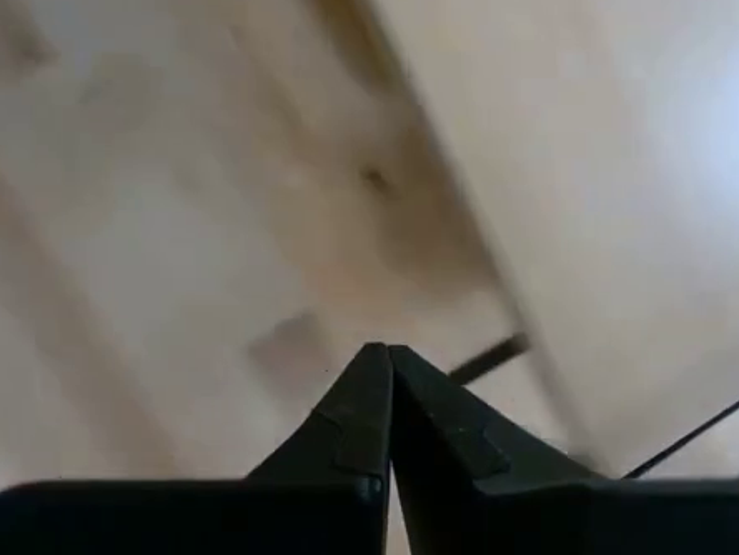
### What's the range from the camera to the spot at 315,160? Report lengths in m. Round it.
Somewhere near 0.30 m.

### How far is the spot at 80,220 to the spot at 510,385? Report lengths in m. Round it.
0.26 m or so.

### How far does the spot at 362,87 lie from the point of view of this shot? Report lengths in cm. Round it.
Maybe 31 cm.

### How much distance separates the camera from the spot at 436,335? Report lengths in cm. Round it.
31 cm.

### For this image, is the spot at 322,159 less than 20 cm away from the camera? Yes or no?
no

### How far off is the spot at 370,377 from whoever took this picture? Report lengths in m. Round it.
I'd estimate 0.09 m.

